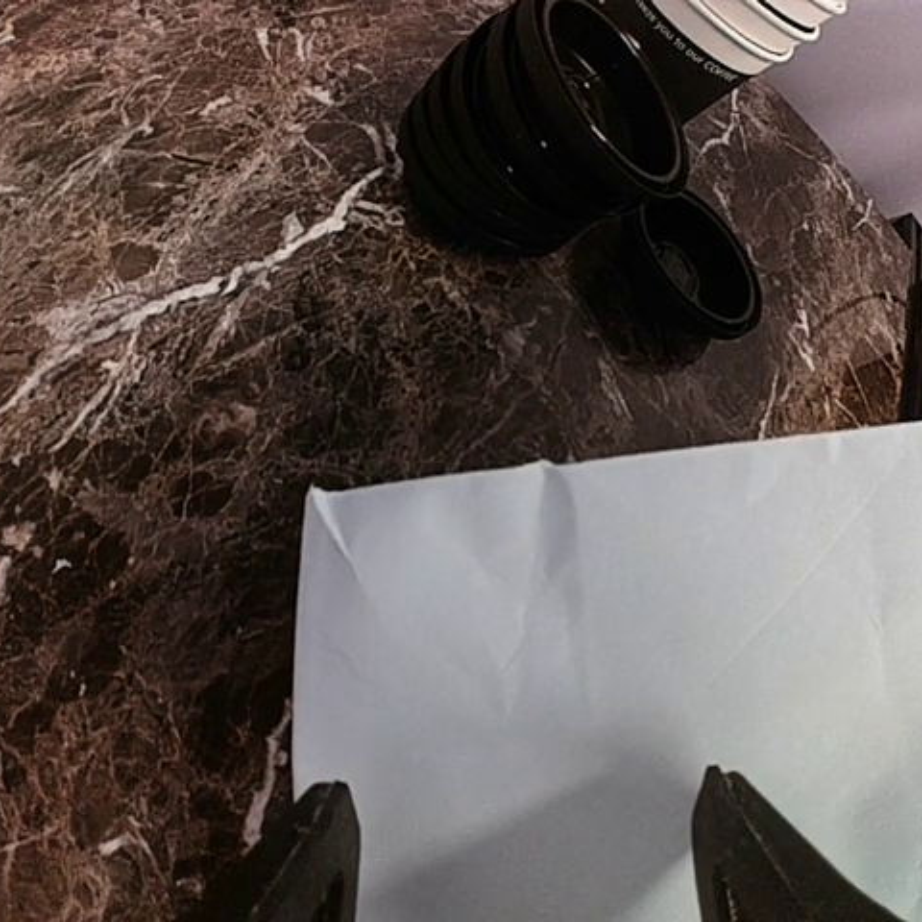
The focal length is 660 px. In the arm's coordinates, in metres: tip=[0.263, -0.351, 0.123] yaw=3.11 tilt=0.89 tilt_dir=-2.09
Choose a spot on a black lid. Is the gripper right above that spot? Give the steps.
Black lid: at (688, 264)
Spot straight below the gripper: (359, 756)
Offset right in the image ≈ 0.158 m
Offset up in the image ≈ 0.223 m
Image right, in the arm's axes = (cos(yaw), sin(yaw)) = (cos(3.11), sin(3.11)) = (-1.000, 0.032)
Image up, in the arm's axes = (-sin(yaw), cos(yaw)) = (-0.032, -1.000)
Move = offset right · image right + offset up · image up = 0.158 · (-1.000, 0.032) + 0.223 · (-0.032, -1.000) = (-0.165, -0.218) m
Target = tip + move = (0.263, -0.351) + (-0.165, -0.218) = (0.098, -0.569) m
Length of the move = √((-0.165)² + (-0.218)²) = 0.273 m
Lined up (within 0.02 m)? 0.273 ≥ 0.02, so no
